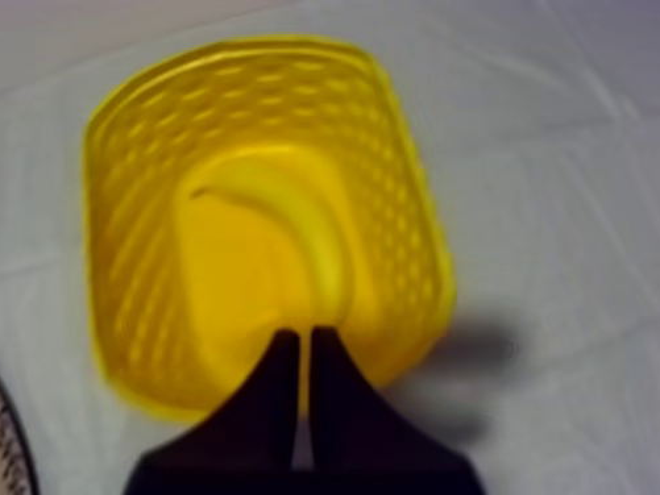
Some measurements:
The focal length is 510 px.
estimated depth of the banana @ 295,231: 34.8 centimetres
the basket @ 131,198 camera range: 30.0 centimetres
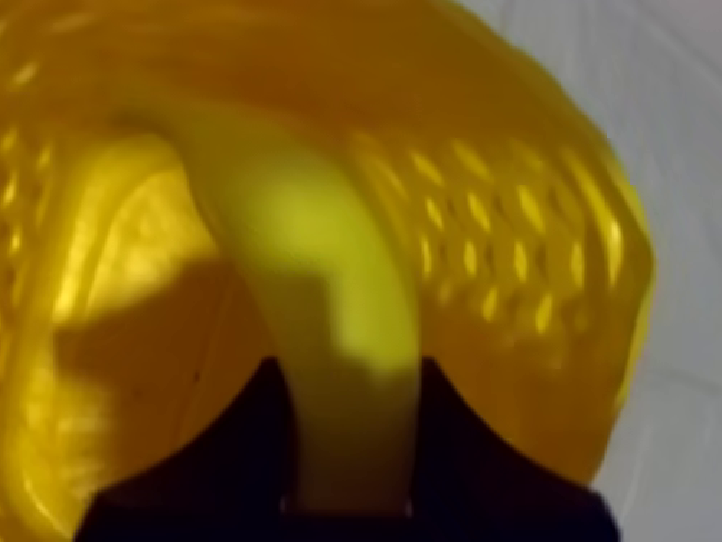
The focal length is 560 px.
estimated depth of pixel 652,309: 26.5 centimetres
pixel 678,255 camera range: 27.1 centimetres
